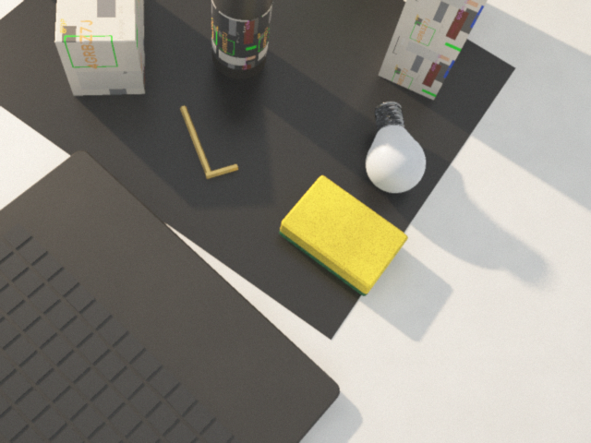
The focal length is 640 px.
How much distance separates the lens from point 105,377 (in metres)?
0.482

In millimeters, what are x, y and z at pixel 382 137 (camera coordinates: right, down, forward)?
(77, -75, 562)

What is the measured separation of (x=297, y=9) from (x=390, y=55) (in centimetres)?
12.0

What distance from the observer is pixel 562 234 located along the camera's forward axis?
59.1cm

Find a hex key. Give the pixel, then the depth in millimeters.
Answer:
[200, 150], 577 millimeters

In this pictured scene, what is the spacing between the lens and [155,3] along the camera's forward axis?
2.116ft

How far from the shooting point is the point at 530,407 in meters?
0.522

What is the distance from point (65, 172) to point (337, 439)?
1.040ft

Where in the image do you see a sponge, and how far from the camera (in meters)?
(343,234), 0.538 meters

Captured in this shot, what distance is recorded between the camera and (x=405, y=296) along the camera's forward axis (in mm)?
549

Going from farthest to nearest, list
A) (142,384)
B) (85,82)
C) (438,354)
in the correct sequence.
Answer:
(85,82) → (438,354) → (142,384)

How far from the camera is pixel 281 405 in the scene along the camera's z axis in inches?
19.22

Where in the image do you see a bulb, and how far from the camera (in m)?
(393, 152), 0.545 m

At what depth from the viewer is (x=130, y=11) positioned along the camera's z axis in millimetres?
543

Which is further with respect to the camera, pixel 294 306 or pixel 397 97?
pixel 397 97

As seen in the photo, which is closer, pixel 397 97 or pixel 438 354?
pixel 438 354

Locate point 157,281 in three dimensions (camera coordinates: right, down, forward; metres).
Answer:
(-0.112, 0.048, 0.517)

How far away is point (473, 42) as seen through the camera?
671 millimetres

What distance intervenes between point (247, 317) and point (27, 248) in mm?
186

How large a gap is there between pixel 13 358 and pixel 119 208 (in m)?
0.144
